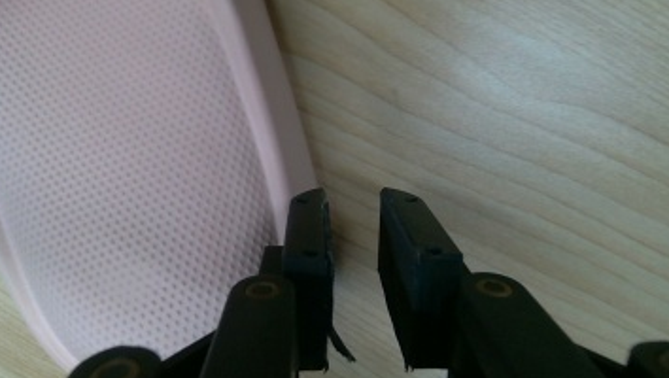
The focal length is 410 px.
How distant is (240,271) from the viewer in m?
0.083

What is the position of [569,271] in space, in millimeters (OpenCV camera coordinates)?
(74, 26, 132)

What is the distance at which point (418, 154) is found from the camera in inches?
5.16

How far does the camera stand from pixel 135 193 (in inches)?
3.24

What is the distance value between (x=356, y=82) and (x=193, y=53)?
5.9cm

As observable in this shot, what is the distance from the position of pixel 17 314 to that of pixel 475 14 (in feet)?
0.578

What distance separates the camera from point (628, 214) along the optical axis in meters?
0.132

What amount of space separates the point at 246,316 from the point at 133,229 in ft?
0.121

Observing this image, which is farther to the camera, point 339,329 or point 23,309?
point 339,329

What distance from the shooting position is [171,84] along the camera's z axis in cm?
8.4

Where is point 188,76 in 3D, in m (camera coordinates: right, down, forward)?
(-0.030, -0.023, 0.084)

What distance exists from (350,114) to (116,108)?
0.070 metres

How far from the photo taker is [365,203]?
0.131 meters

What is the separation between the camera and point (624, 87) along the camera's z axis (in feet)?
0.432

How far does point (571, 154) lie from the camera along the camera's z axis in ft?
0.432

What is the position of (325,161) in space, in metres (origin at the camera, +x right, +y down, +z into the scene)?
(-0.003, -0.009, 0.131)

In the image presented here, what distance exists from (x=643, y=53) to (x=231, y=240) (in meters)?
0.138

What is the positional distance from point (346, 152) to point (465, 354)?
76mm

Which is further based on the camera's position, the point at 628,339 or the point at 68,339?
the point at 628,339

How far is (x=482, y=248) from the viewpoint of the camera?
0.431ft
